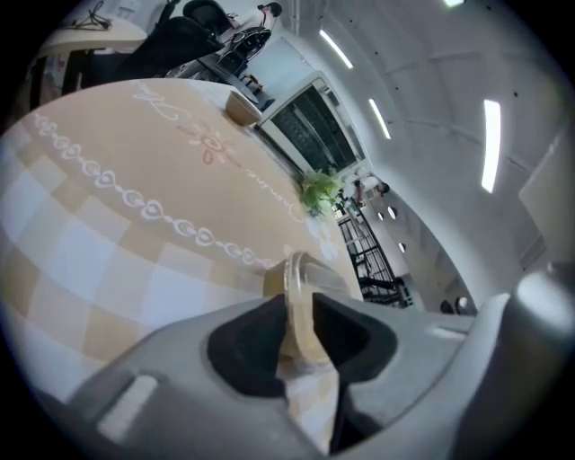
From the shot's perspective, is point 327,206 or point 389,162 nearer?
point 327,206

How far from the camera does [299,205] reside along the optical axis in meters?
0.346

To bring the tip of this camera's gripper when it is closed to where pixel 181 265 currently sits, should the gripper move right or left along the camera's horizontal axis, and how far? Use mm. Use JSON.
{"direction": "left", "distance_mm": 90}

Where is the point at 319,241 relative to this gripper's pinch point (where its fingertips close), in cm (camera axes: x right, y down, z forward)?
(5.8, -1.9, 22.9)

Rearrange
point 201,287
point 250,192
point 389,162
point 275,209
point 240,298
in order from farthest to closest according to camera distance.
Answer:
1. point 389,162
2. point 275,209
3. point 250,192
4. point 240,298
5. point 201,287

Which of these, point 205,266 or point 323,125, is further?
point 323,125

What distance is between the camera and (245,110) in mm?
242

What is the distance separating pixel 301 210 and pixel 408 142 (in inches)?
209.72

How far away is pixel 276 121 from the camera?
349 millimetres

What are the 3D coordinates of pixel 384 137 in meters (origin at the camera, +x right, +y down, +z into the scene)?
(3.216, -3.153, 3.708)

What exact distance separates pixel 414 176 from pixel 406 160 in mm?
972

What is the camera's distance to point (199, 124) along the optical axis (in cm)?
16.0

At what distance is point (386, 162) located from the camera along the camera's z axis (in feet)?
13.401

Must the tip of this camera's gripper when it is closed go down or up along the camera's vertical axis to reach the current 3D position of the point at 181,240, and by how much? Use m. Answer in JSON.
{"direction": "up", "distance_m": 0.043}

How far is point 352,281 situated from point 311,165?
43.4 cm

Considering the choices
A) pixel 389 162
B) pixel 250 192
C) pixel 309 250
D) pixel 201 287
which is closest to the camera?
pixel 201 287

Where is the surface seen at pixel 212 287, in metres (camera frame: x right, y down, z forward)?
(-0.063, 0.048, 0.092)

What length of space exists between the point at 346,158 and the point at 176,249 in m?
0.553

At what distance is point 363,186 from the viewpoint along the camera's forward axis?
7.862ft

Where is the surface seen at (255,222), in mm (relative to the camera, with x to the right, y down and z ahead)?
(-49, -7, 174)

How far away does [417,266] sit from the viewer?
5331 mm

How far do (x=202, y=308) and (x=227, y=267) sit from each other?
1.63 inches

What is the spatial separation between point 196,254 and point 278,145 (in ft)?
1.401

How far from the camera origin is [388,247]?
644.6 cm

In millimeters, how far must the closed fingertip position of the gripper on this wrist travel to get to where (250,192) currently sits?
154

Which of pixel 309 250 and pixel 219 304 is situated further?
pixel 309 250

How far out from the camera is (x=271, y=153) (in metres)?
0.373
